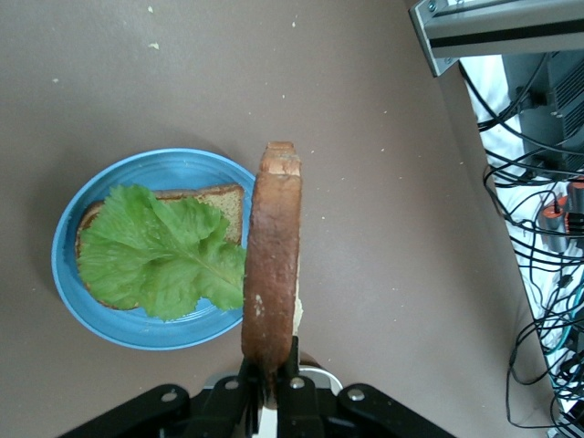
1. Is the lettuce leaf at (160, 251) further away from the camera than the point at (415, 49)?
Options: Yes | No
No
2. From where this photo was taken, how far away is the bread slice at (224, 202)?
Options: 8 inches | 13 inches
13 inches
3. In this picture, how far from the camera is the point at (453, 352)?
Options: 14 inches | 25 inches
25 inches
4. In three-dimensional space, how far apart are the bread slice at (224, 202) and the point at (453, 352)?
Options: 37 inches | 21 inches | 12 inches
21 inches
